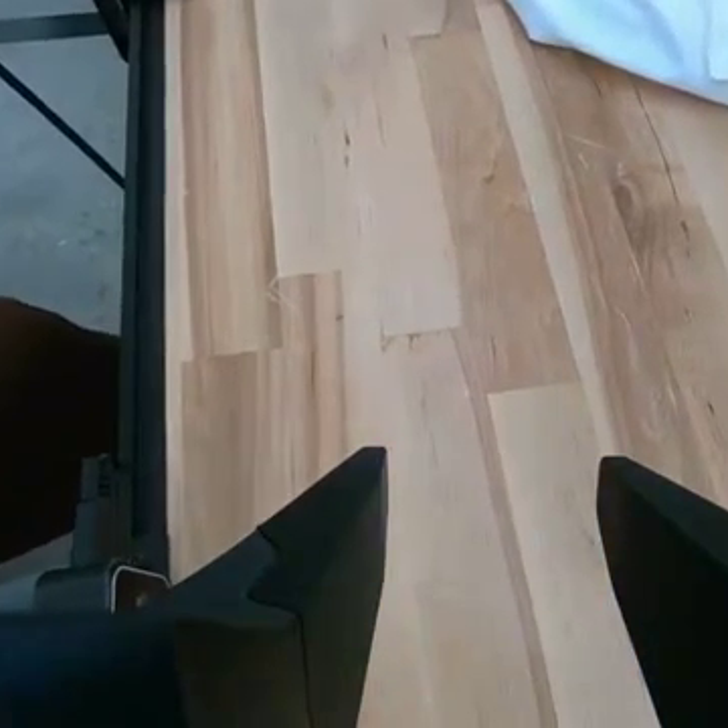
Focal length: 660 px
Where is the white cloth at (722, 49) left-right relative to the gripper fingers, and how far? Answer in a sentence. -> Centering the tool tip on the white cloth at (722, 49) calls for a sideways translation of 0.15 meters right.
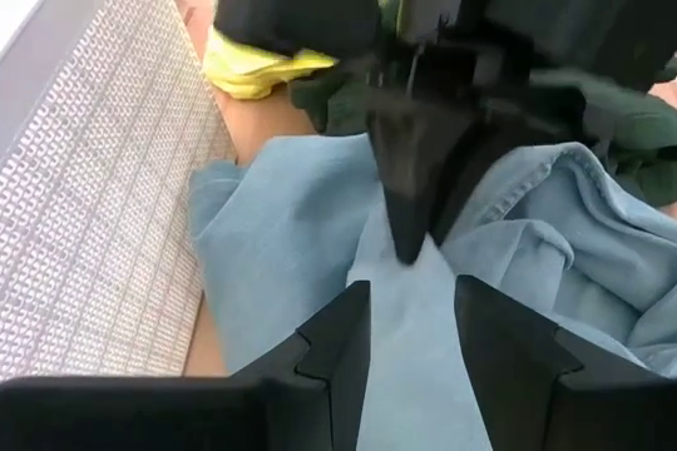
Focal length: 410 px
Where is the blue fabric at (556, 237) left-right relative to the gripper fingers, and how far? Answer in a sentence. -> Centering the tool tip on the blue fabric at (556, 237) calls for a sideways translation of 0.09 meters right.
